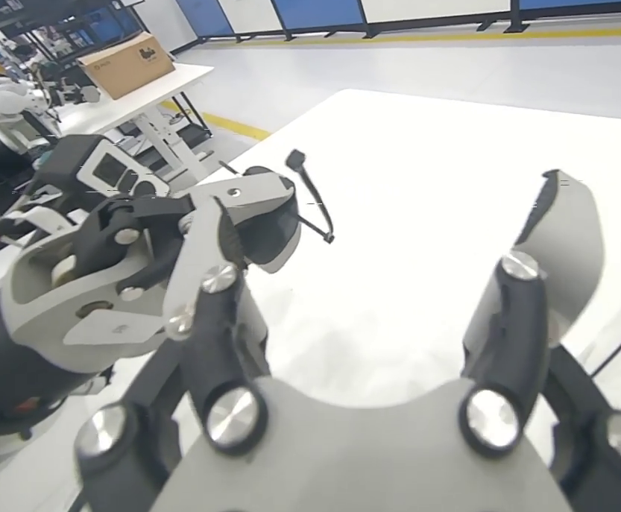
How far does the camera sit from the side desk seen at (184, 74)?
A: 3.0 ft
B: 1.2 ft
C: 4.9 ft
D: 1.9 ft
C: 4.9 ft

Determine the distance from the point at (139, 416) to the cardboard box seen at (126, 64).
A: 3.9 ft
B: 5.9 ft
B: 5.9 ft

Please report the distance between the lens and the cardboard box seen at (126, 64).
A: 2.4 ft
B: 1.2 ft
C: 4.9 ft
C: 4.9 ft

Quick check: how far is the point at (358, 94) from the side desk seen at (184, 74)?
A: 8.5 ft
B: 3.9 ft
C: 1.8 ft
B: 3.9 ft

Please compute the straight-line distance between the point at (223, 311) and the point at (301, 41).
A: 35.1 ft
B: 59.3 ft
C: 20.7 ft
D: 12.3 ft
D: 12.3 ft

